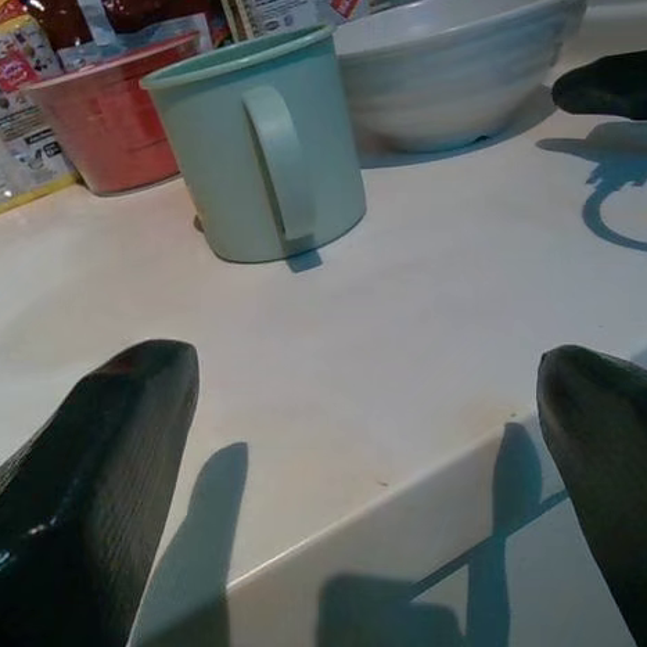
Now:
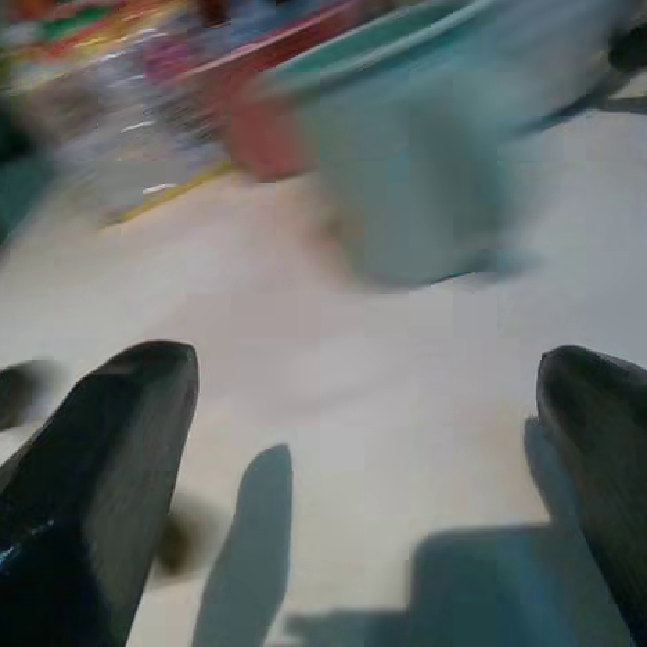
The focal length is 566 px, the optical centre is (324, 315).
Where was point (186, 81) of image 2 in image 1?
[24, 96]
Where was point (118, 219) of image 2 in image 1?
out of view
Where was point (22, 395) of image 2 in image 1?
out of view
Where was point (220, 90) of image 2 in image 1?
[58, 107]
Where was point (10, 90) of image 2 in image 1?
out of view
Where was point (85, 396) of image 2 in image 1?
on the gripper
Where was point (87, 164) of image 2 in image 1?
out of view
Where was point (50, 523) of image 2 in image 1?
on the gripper
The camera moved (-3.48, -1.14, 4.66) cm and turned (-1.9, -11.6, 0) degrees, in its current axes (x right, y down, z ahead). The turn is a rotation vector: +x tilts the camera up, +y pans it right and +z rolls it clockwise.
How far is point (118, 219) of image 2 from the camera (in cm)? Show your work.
In image 1: out of view, so can't triangulate
Estimated depth ~ 45.2 cm
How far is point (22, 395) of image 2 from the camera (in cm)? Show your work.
In image 1: out of view, so can't triangulate
Estimated depth ~ 24.3 cm
